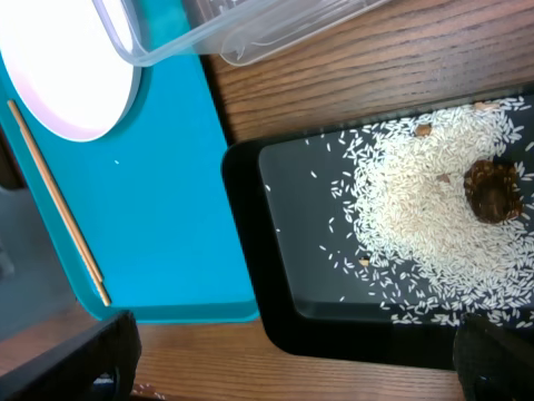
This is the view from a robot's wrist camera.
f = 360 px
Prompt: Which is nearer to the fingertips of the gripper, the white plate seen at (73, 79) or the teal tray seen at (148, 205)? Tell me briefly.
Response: The closer one is the teal tray.

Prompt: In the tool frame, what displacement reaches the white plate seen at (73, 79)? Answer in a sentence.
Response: Move the gripper 8.9 inches left, 1.2 inches up and 12.1 inches forward.

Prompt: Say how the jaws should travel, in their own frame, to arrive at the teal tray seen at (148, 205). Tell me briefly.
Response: You'd move 6.2 inches left, 3.7 inches down and 10.7 inches forward.

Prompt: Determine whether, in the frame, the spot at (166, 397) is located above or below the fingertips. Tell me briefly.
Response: The spot at (166, 397) appears below the fingertips in the frame.

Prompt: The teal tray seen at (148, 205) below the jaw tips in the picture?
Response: No.

